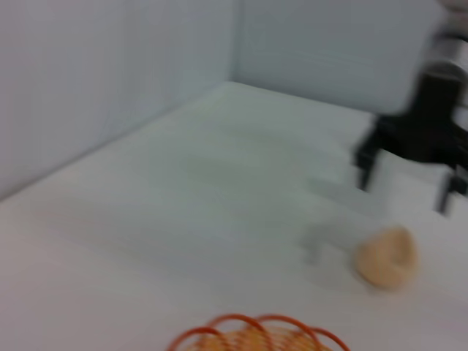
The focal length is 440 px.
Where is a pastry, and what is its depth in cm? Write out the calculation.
Position in the image: (386, 257)
Opposite edges: (374, 236), (402, 285)
Size in pixels = √((402 - 374)² + (285 - 236)²) = 56 px
Physical size ≈ 5.3 cm
Distance from the camera = focal length · physical size / size in pixels = 440 · 5.3 / 56 = 41.6 cm
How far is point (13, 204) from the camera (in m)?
0.47
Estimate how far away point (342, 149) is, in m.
0.71
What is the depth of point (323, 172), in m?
0.63
